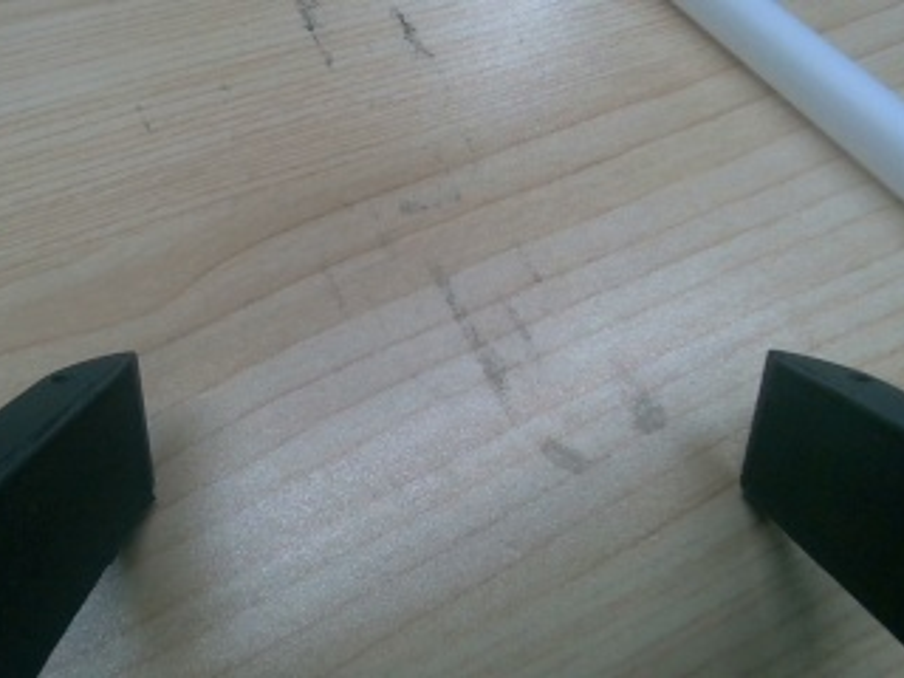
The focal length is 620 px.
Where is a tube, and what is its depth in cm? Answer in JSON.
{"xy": [857, 120], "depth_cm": 13.4}
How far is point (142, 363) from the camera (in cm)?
11.1
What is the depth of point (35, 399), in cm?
7.2
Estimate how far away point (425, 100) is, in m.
0.138
